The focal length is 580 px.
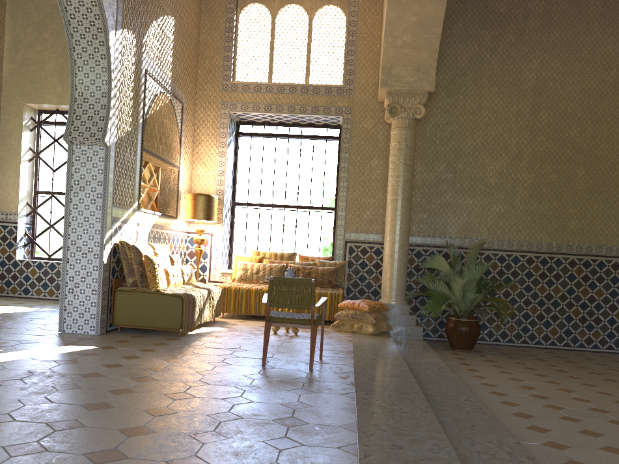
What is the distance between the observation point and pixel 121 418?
4901mm

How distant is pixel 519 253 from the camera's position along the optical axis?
13.8m

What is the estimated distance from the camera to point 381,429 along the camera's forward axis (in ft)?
16.6

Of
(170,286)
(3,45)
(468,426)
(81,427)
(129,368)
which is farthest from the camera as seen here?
(3,45)

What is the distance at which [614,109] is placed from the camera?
13.9 meters

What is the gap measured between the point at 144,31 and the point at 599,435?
9.83 meters

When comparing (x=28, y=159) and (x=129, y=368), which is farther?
(x=28, y=159)

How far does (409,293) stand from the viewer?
13225mm

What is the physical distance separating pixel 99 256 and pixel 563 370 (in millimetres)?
8657

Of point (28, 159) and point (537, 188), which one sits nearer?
point (537, 188)

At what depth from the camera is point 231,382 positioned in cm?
652

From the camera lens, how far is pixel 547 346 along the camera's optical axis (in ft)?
44.9

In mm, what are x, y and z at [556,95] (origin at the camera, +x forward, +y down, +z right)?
(13961, -3219, 5873)

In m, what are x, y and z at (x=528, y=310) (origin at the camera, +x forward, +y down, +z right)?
(13.77, 1.87, 5.25)

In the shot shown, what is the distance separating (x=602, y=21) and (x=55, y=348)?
1374 centimetres

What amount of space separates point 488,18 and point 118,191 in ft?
31.9

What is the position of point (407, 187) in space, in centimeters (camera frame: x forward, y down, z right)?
(1321, -100, 223)

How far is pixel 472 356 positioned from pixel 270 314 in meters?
5.67

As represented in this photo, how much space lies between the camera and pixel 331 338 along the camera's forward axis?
10.6 meters

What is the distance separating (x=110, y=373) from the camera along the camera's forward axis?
6.61m

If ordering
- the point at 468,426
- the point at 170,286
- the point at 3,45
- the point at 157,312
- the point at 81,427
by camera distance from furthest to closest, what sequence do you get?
the point at 3,45 > the point at 170,286 > the point at 157,312 > the point at 468,426 > the point at 81,427

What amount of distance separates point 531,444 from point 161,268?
6.64 metres

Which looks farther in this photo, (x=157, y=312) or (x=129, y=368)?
(x=157, y=312)
